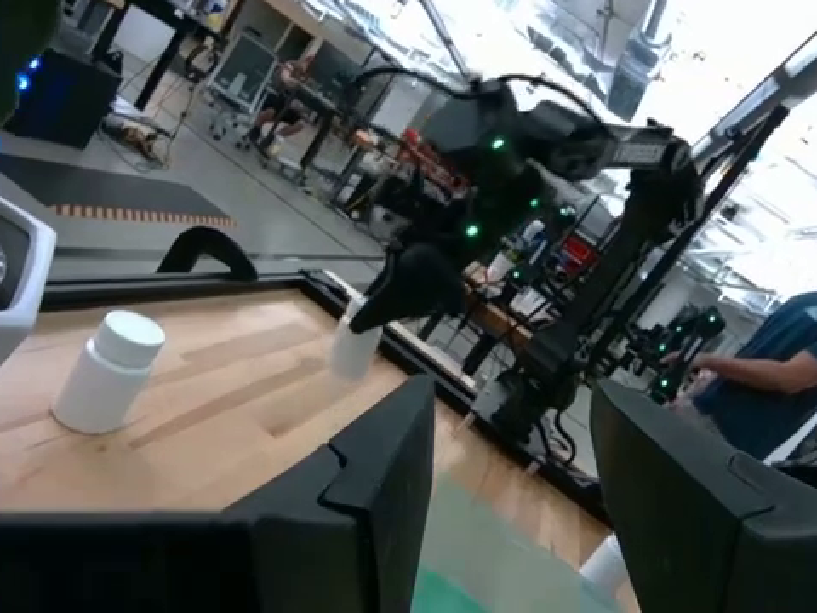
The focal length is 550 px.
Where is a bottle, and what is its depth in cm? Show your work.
Pixel: (111, 373)
Edges: (80, 432), (140, 315)
Span in the image = sqrt((140 - 80)^2 + (432 - 315)^2) = 131 px
True span ≈ 7.6 cm
Depth = focal length * true span / span in the image = 550 * 7.6 / 131 = 31.9 cm
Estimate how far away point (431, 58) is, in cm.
482.9
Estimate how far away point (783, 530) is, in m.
0.055
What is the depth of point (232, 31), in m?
4.135
